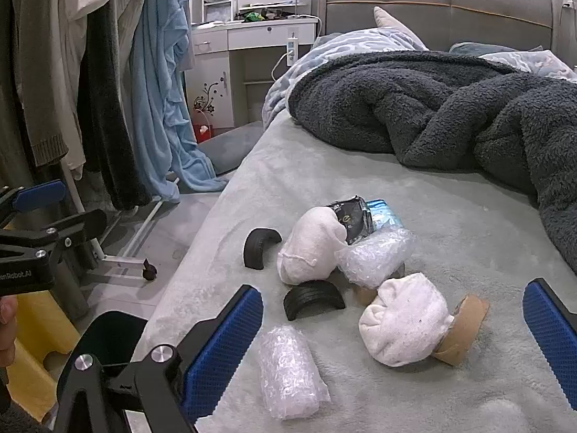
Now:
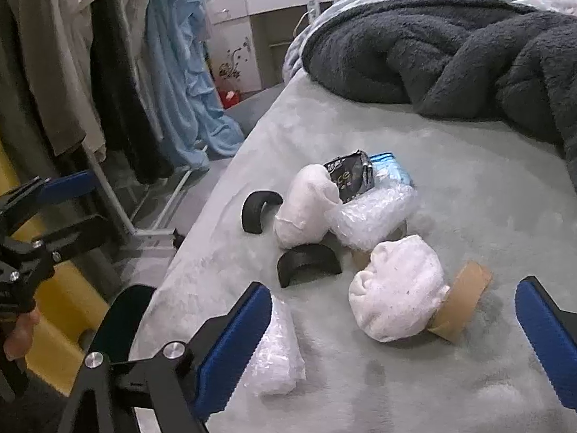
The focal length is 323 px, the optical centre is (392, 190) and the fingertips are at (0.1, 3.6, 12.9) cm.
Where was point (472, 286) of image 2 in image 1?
[474, 314]
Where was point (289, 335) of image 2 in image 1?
[309, 362]
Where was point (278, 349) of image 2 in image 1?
[303, 375]
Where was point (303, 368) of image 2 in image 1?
[327, 391]
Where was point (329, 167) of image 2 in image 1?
[332, 210]
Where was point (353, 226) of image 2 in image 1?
[364, 264]
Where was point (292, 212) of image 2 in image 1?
[305, 249]
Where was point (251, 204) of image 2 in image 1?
[253, 240]
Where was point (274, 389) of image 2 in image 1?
[296, 413]
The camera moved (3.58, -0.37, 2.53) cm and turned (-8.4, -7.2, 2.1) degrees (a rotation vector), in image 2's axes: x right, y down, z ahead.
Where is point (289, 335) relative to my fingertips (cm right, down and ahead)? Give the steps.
In image 1: (309, 362)
Lens distortion: noticeable, but triangulation still works here
With the camera's turn undone = (309, 362) rotated by (8.4, 7.2, -2.1) degrees = (360, 304)
Disparity in x = 360 - 289 = 71 px
Pixels from centre = 360 - 392 = -32 px
Depth = (focal length * move right - pixels from centre * move ahead) / disparity = (323 * 3.58 - (-32) * 2.53) / 71 = (1156.34 - (-80.96)) / 71 = 1237.3 / 71 = 17.4 cm
Right of the camera ≈ -6.3 cm
Down from the camera ≈ 8.7 cm
From the fingertips = (right, down, depth) - fingertips = (-6.3, 8.7, 17.4) - (0.1, 3.6, 12.9) = (-6.4, 5.1, 4.5) cm
Is that point where the fingertips would close? no
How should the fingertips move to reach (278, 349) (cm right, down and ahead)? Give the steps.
In image 1: (303, 375)
Lens distortion: noticeable, but triangulation still works here
With the camera's turn undone = (303, 375) rotated by (8.4, 7.2, -2.1) degrees = (355, 315)
Disparity in x = 355 - 278 = 77 px
Pixels from centre = 355 - 392 = -37 px
Depth = (focal length * move right - pixels from centre * move ahead) / disparity = (323 * 3.58 - (-37) * 2.53) / 77 = (1156.34 - (-93.61)) / 77 = 1249.95 / 77 = 16.2 cm
Right of the camera ≈ -6.6 cm
Down from the camera ≈ 9.2 cm
From the fingertips = (right, down, depth) - fingertips = (-6.6, 9.2, 16.2) - (0.1, 3.6, 12.9) = (-6.7, 5.6, 3.3) cm
Is that point where the fingertips would close? no
